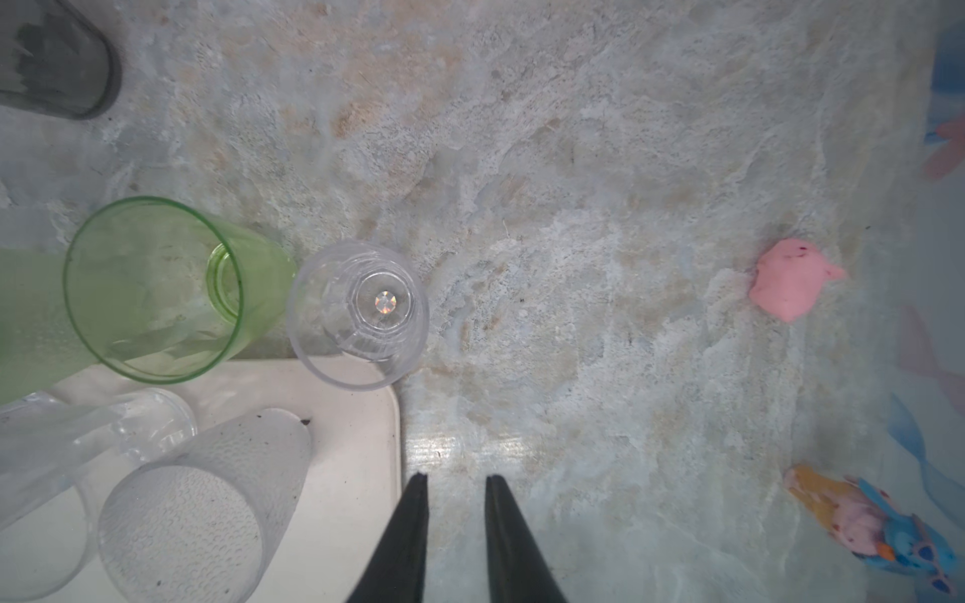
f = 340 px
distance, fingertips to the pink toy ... 24.0 cm.
